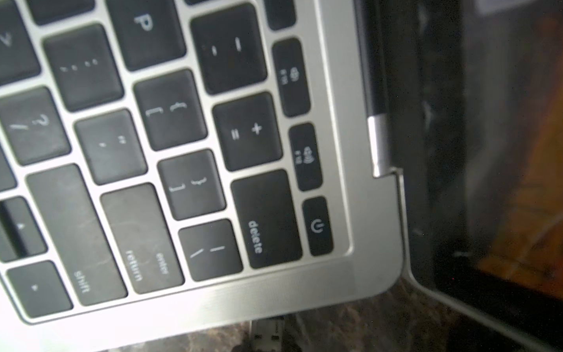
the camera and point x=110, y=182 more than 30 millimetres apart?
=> yep
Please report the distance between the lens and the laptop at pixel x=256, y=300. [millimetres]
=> 80 millimetres
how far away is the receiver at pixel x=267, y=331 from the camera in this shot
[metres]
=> 0.090 metres
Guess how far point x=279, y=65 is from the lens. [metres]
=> 0.069 metres
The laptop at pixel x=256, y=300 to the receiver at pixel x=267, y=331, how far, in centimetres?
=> 1.8 centimetres
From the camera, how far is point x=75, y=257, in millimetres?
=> 73 millimetres
